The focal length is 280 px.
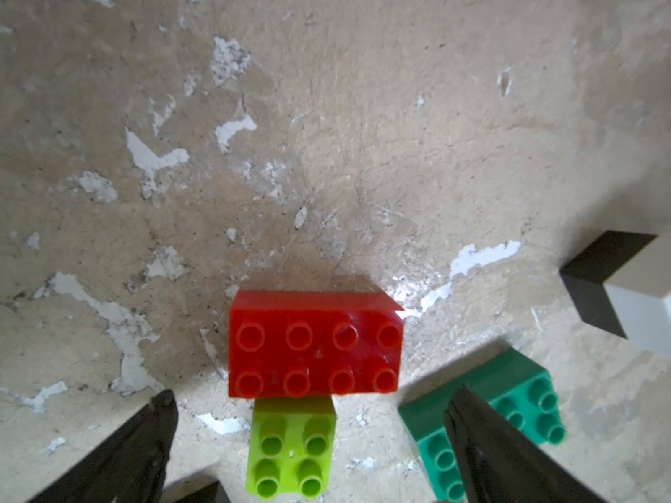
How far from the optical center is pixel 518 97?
123 millimetres

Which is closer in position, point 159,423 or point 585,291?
point 159,423

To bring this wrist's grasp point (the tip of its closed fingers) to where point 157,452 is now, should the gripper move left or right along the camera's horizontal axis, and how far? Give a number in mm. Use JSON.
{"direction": "left", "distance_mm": 48}

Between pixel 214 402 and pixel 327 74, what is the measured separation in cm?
13.2

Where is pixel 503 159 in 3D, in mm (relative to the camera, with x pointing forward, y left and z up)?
(126, -72, 38)

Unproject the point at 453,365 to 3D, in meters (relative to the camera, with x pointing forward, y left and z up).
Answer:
(0.138, -0.056, -0.051)

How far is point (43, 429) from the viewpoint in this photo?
0.104 meters

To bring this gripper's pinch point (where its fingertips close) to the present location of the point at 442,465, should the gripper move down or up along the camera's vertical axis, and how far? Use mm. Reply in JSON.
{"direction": "down", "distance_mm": 32}

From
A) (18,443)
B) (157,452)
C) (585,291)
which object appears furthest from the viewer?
(585,291)

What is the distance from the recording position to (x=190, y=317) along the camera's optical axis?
0.109 meters

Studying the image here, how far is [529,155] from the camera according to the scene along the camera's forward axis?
5.06 inches

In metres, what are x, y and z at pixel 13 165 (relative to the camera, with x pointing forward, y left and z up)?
(0.089, 0.111, 0.028)

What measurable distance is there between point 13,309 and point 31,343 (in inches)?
0.52

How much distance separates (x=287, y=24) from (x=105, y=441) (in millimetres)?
132

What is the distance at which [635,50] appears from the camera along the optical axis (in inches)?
5.16

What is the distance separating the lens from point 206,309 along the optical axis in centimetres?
11.0

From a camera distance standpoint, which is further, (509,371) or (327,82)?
(509,371)

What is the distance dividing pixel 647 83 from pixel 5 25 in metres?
0.253

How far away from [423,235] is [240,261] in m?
0.078

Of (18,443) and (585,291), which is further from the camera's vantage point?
(585,291)

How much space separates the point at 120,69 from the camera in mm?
91

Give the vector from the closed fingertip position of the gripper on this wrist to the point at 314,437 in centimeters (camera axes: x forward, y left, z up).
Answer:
(0.9, 0.2, -1.6)

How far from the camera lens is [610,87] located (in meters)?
0.132

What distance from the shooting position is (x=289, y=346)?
0.308 feet

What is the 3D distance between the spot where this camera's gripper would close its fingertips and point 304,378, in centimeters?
1.0

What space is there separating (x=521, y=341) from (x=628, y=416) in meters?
0.086

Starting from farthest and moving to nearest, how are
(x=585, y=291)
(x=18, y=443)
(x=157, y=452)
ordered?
1. (x=585, y=291)
2. (x=18, y=443)
3. (x=157, y=452)
